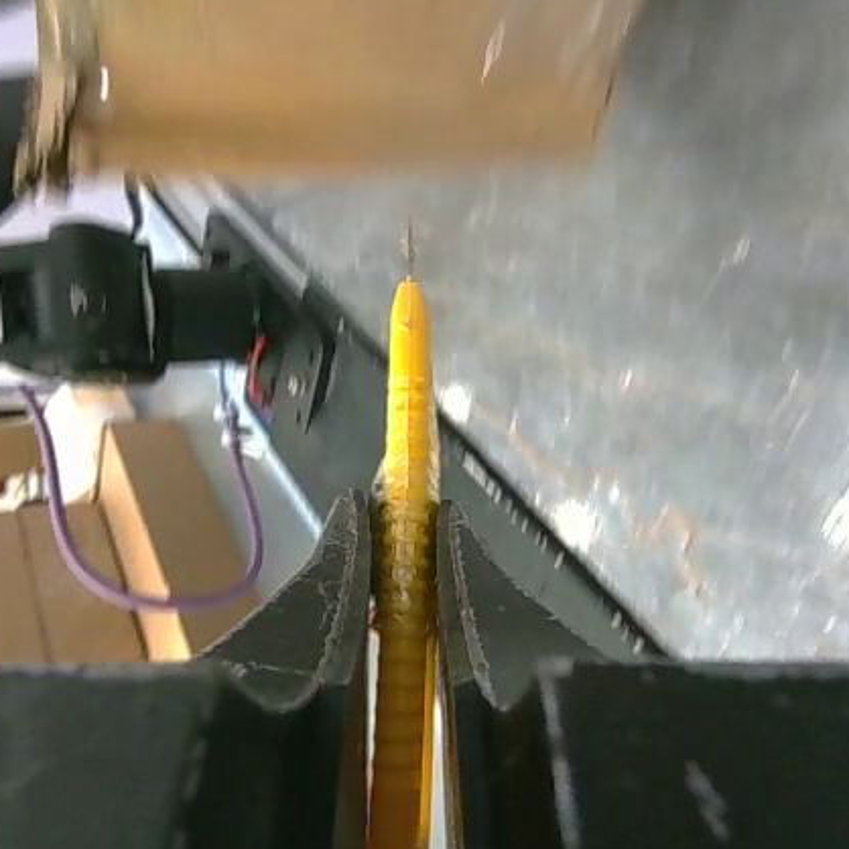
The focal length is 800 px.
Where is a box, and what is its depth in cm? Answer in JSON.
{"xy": [224, 45], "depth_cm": 17.0}
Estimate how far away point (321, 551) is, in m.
0.11
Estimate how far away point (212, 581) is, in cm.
55.2
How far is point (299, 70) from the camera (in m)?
0.18
